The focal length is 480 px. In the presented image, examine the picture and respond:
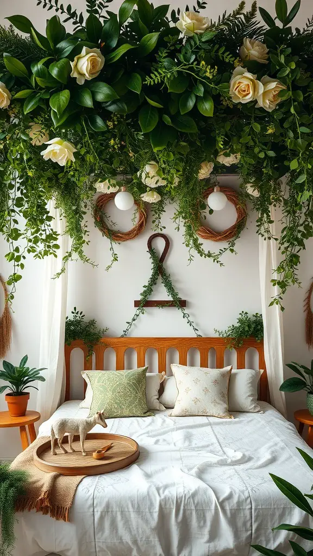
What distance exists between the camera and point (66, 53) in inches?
39.0

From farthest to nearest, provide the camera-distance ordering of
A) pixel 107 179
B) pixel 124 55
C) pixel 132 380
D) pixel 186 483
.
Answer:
1. pixel 132 380
2. pixel 186 483
3. pixel 107 179
4. pixel 124 55

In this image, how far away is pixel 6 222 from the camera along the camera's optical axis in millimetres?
1265

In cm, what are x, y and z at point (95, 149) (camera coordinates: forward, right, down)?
(121, -16, -33)

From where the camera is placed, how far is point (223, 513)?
7.30ft

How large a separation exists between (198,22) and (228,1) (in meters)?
3.44

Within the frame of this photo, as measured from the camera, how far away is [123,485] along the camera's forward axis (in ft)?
7.71

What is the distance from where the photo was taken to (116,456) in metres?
2.59

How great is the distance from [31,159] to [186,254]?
3.04 meters

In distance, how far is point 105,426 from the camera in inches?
106

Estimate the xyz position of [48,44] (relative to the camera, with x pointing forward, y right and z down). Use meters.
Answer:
(1.00, -0.23, -0.49)

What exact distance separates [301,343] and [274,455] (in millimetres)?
1655

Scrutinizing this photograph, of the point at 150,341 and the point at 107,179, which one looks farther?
the point at 150,341

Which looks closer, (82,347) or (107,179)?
(107,179)

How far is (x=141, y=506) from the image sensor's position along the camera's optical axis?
2.24m

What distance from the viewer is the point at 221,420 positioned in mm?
3506

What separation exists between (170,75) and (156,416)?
9.84ft

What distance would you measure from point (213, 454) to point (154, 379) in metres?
1.19

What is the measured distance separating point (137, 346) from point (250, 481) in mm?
1912

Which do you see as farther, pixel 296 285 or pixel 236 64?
pixel 296 285

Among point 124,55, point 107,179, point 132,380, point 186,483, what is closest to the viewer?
point 124,55

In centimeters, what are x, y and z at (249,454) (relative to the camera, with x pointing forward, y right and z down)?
(278, 54, 103)

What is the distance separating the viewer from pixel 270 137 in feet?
3.79
